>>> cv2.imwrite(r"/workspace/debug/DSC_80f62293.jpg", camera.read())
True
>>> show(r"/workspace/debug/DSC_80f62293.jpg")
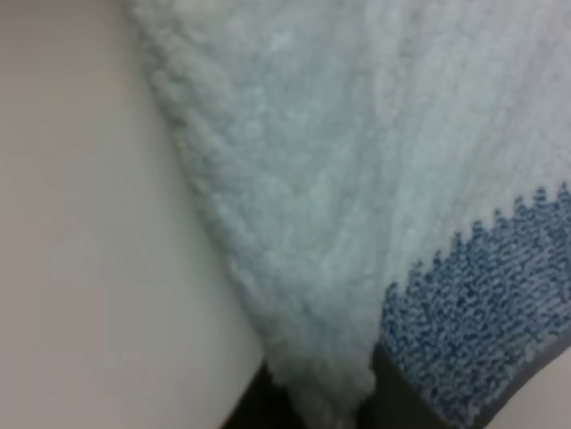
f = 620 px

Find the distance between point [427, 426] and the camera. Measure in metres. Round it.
0.08 m.
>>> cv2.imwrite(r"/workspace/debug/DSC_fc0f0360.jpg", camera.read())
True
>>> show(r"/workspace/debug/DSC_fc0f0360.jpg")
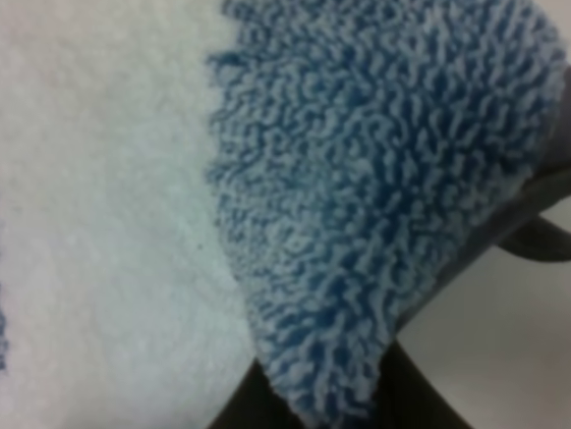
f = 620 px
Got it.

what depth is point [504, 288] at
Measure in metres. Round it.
0.30 m.
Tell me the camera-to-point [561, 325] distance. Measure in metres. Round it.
0.31 m.
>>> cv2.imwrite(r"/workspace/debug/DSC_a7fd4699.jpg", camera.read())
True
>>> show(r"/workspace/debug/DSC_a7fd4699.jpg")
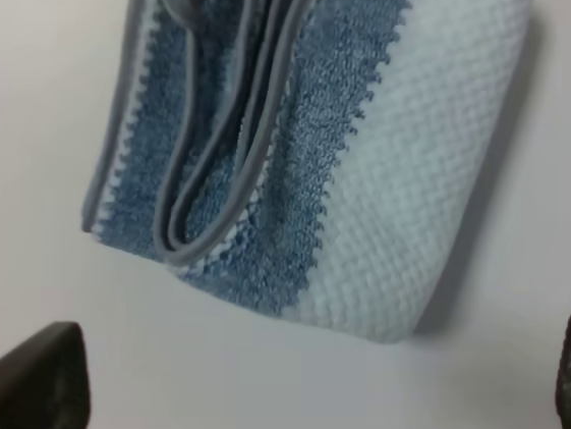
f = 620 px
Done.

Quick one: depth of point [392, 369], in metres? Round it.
0.36 m.
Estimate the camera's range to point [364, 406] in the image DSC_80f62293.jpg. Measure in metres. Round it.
0.08 m.
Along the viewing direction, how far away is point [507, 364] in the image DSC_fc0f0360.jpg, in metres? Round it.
0.31 m.
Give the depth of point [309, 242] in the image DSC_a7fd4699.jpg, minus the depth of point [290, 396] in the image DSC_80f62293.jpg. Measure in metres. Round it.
0.17 m.
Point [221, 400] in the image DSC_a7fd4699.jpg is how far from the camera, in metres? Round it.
0.37 m.
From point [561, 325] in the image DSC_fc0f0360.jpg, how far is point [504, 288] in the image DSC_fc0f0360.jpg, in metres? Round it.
0.04 m.
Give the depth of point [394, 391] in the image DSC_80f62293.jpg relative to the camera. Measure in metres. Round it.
0.09 m.
